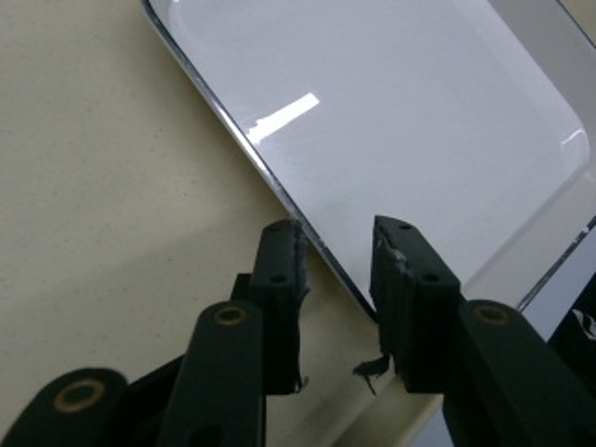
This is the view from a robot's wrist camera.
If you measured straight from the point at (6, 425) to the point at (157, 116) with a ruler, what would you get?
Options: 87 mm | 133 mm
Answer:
87 mm
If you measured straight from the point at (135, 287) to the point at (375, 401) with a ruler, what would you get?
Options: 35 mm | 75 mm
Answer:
75 mm
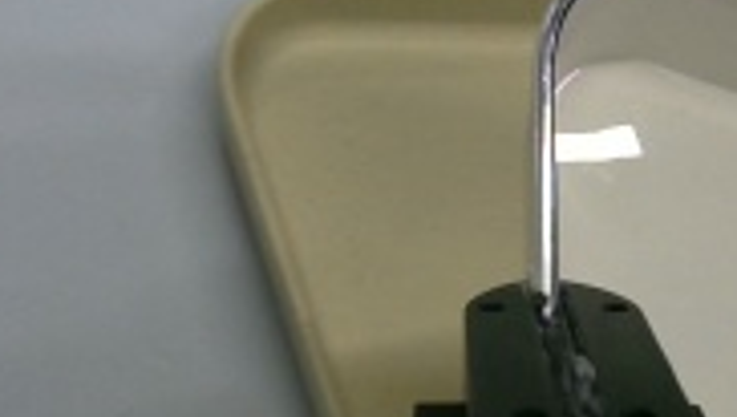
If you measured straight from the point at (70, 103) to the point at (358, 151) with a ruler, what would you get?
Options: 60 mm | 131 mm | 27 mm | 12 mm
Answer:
60 mm
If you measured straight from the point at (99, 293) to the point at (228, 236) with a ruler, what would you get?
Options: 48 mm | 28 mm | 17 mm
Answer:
28 mm
